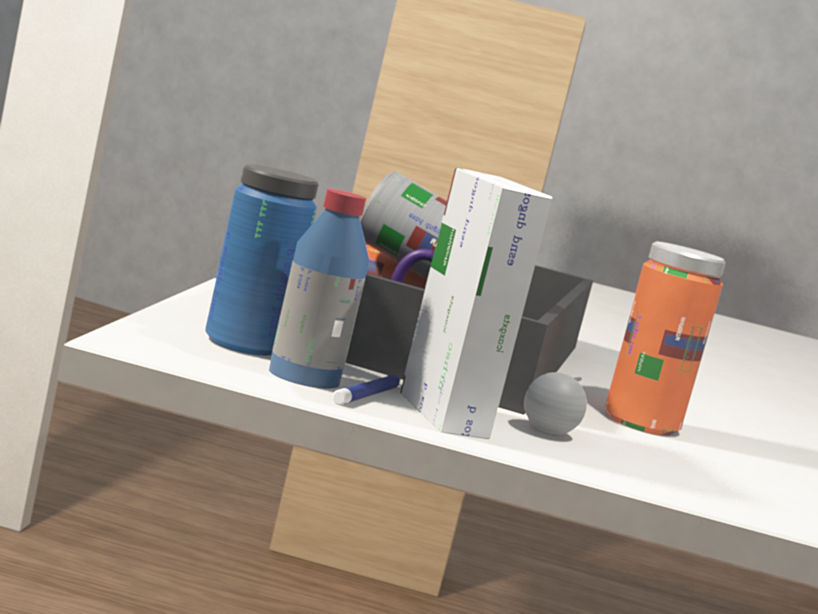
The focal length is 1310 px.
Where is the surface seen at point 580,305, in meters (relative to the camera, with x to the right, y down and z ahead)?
(0.172, -0.001, 1.310)

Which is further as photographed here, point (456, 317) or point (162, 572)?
point (162, 572)

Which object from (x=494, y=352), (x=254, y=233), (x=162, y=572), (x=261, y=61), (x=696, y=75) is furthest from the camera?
(x=261, y=61)

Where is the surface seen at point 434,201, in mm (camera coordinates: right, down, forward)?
(23, -98, 1217)

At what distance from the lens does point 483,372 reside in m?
0.93

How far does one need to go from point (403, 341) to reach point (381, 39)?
302.3 centimetres

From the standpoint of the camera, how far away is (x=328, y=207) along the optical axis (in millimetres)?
959

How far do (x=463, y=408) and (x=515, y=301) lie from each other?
3.32 inches

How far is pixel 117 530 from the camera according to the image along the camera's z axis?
8.137 feet

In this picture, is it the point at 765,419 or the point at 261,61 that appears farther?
the point at 261,61

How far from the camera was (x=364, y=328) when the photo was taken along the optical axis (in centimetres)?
106.4

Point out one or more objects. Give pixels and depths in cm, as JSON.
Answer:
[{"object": "pen", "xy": [366, 389], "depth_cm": 96.4}, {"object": "jar", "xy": [665, 339], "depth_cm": 106.7}]

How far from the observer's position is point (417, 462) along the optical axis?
2.965ft

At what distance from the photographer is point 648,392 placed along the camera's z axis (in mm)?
1075

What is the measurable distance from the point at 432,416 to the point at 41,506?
1.75m

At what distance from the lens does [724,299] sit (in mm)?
3758

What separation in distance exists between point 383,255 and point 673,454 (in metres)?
0.38

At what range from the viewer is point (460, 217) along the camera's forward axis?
3.142 feet
